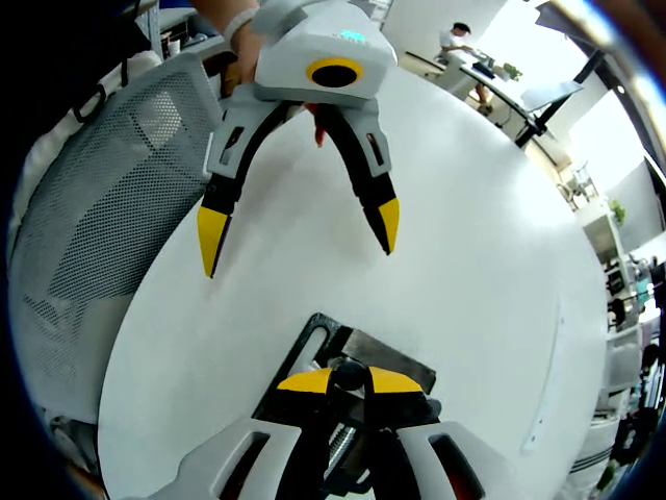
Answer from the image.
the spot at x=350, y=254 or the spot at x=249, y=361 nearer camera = spot at x=249, y=361
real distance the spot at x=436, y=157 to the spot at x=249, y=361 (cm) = 36.8
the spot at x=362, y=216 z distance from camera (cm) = 23.5
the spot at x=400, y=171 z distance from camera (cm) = 27.0
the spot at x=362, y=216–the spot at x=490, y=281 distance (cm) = 19.1
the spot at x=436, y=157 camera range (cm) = 30.0
